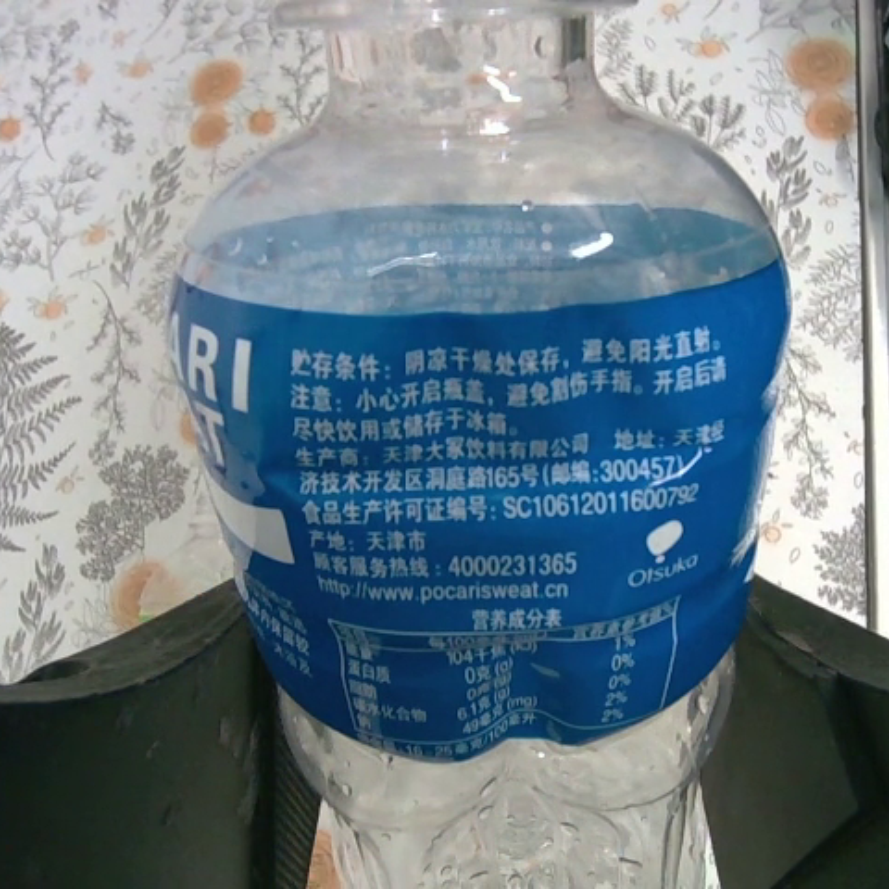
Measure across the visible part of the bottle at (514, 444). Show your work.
Physical size ~ 5.1 cm
Edges: (200, 444), (767, 444)
Size in the image = 767 - 200 = 567 px
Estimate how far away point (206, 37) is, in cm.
52.7
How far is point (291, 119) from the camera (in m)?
0.490
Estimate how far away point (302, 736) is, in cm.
8.3
